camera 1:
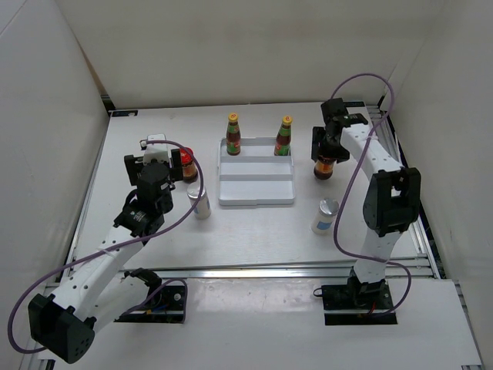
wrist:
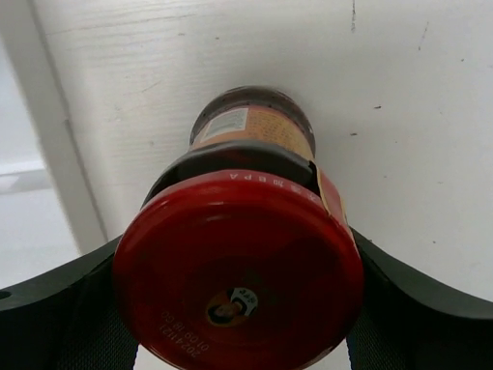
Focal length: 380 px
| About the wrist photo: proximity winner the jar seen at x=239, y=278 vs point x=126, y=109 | the jar seen at x=239, y=278 |
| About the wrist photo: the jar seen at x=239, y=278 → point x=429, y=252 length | 231 mm |
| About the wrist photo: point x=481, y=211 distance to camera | 265 mm |
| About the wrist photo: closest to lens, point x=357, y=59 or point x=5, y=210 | point x=357, y=59 |
